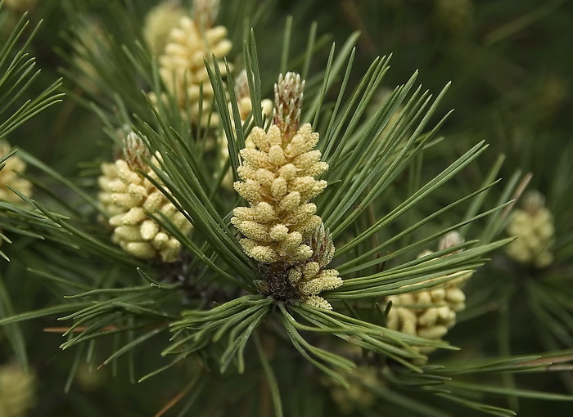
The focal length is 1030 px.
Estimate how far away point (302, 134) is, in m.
0.324
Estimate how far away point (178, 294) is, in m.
0.389
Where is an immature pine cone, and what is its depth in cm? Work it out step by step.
Position in the image: (280, 187)
Opposite edges: (272, 261), (291, 73)
Span in pixels = sqrt((291 - 272)**2 + (261 - 73)**2) = 189 px
Real span ~ 6.0 cm
Depth = focal length * real span / span in pixels = 1030 * 6.0 / 189 = 32.7 cm
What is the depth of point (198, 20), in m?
0.439
